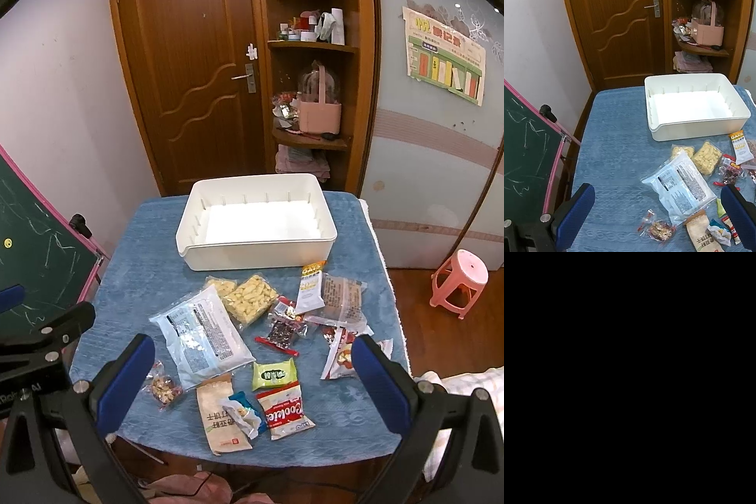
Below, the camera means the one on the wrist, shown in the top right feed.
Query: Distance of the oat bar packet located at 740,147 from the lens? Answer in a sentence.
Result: Looking through the camera, the oat bar packet located at 740,147 is about 35.0 centimeters away.
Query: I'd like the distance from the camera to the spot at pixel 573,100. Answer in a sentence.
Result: The spot at pixel 573,100 has a depth from the camera of 143.2 centimeters.
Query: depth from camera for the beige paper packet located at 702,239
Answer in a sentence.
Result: From where the picture was taken, the beige paper packet located at 702,239 is about 25.2 centimeters away.
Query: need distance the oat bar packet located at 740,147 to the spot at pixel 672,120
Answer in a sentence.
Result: From the oat bar packet located at 740,147 to the spot at pixel 672,120 it is 24.1 centimeters.
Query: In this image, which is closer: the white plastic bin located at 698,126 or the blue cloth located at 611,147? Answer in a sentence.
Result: Looking at the white plastic bin located at 698,126 and the blue cloth located at 611,147, what sits nearer the lens is the white plastic bin.
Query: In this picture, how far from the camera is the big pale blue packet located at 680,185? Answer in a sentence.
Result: Looking through the camera, the big pale blue packet located at 680,185 is about 32.8 centimeters away.
